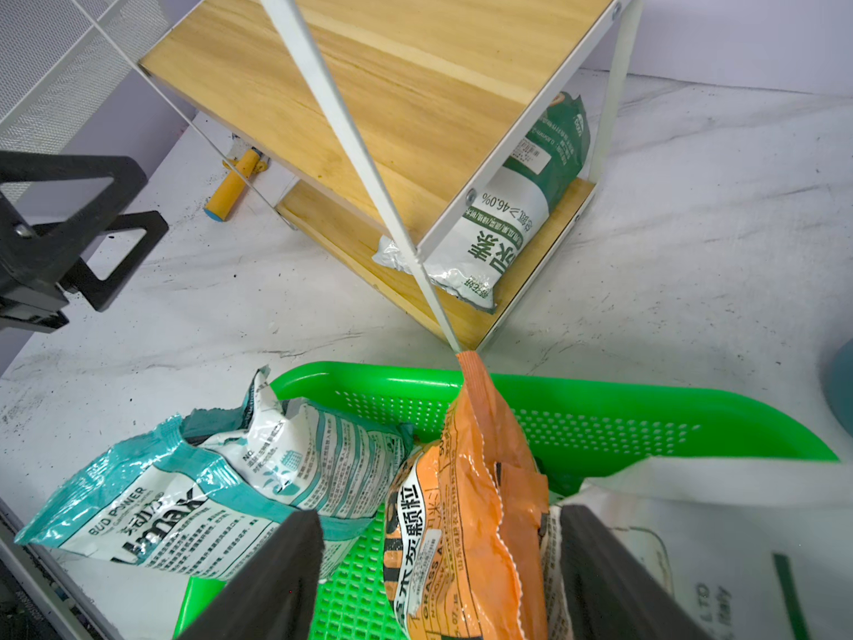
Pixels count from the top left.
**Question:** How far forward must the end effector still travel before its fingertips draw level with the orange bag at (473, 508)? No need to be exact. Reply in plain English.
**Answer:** Counting only the direction the gripper points, the orange bag at (473, 508) is ahead of the jaw tips by 2 inches.

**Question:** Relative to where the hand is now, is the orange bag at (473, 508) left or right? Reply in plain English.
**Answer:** Measured against the claw, the orange bag at (473, 508) lies right.

